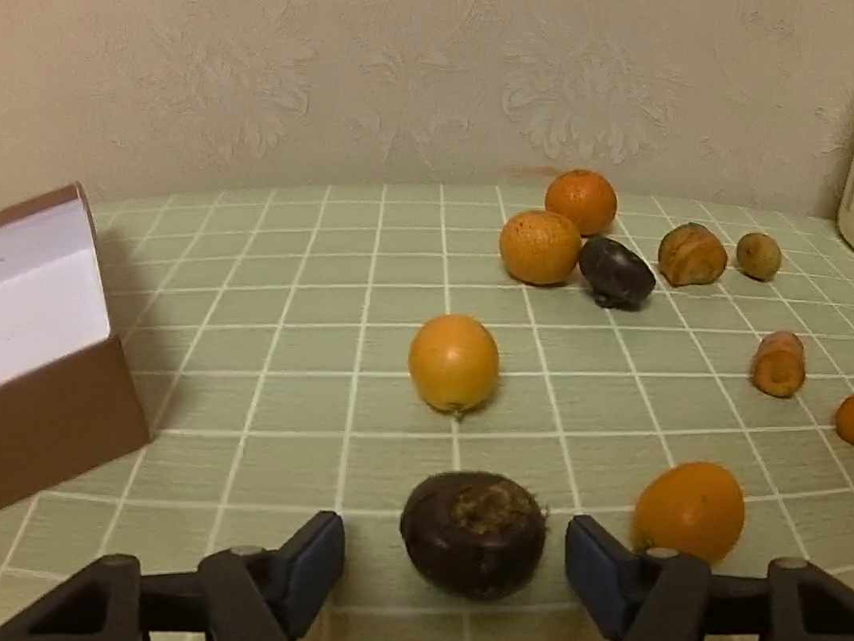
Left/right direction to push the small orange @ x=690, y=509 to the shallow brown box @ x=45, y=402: left.
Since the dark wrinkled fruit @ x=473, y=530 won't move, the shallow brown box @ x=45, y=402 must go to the right in the image to meet it.
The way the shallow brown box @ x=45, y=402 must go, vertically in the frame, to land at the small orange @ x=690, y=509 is down.
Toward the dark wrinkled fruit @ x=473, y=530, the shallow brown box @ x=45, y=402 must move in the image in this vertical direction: down.
